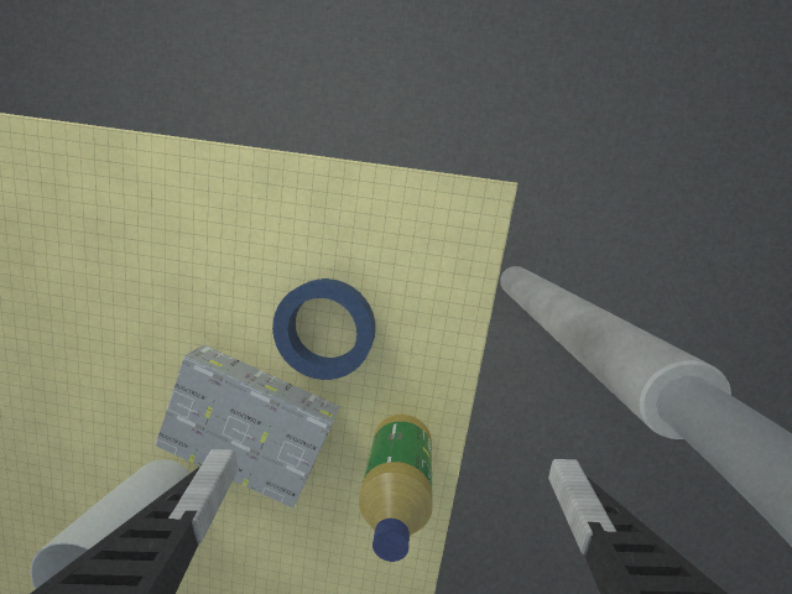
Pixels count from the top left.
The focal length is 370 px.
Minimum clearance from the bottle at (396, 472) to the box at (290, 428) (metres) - 0.051 m
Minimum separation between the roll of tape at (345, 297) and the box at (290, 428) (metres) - 0.031 m
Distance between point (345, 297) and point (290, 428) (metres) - 0.162 m
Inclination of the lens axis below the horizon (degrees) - 77°
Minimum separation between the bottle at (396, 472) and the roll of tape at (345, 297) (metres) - 0.076 m
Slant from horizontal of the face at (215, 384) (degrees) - 0°
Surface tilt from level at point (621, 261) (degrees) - 0°
